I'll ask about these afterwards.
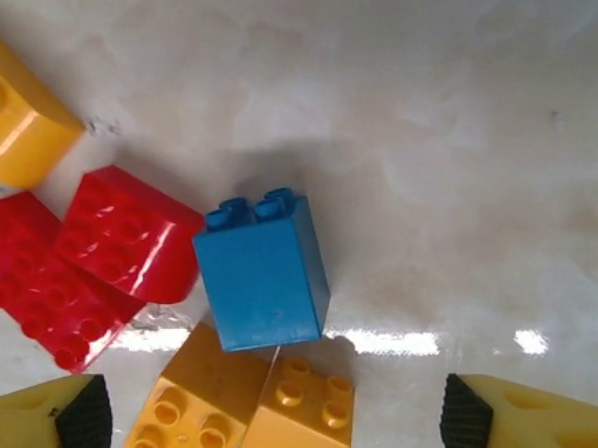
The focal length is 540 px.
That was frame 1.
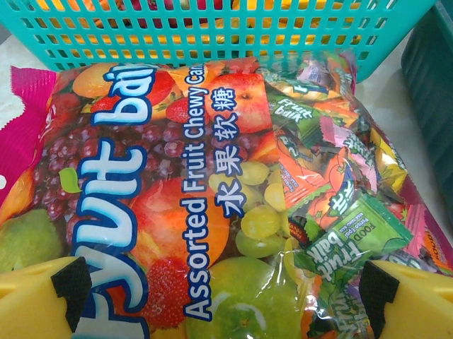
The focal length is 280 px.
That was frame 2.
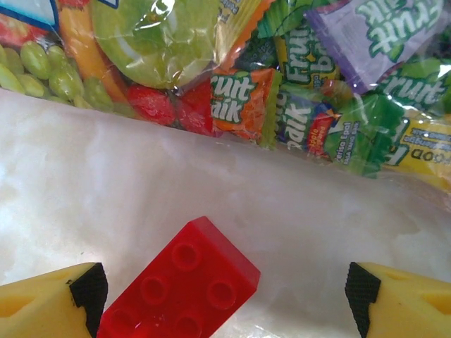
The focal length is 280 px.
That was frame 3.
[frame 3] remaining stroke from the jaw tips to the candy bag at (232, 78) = 1.9 centimetres
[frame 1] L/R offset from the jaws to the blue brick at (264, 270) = left: 0.3 centimetres
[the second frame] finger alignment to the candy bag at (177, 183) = left: 2.0 centimetres, up: 1.5 centimetres
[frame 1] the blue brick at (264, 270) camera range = 15.9 centimetres
